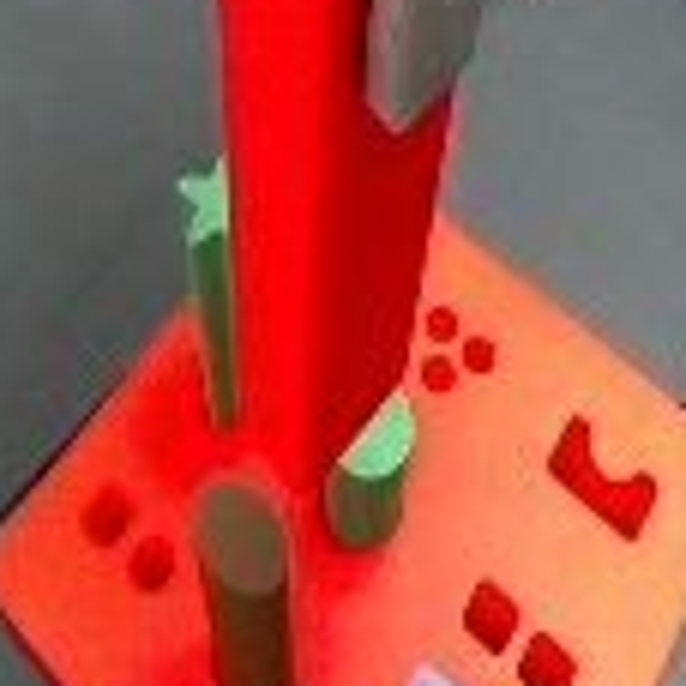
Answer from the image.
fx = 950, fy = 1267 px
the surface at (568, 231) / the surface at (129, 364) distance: 242 mm
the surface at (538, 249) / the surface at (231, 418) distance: 199 mm
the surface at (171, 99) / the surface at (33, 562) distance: 184 mm
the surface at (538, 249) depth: 515 mm
